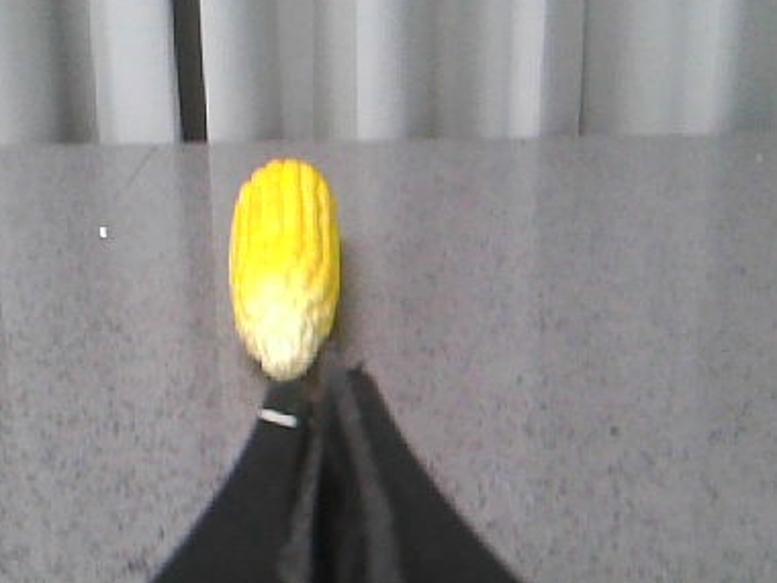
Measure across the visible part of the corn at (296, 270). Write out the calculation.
Physical size ≈ 4.5 cm
Opposite edges: (230, 270), (338, 270)
Size in pixels = 338 - 230 = 108 px
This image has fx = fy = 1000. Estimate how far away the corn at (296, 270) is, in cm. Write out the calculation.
Distance from the camera = focal length × physical size / size in pixels = 1000 × 4.5 / 108 = 41.7 cm
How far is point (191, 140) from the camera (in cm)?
77.9
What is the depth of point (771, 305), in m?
0.45
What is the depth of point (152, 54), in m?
0.75
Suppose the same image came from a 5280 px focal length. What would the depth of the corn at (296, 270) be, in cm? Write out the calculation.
Distance from the camera = focal length × physical size / size in pixels = 5280 × 4.5 / 108 = 220.0 cm
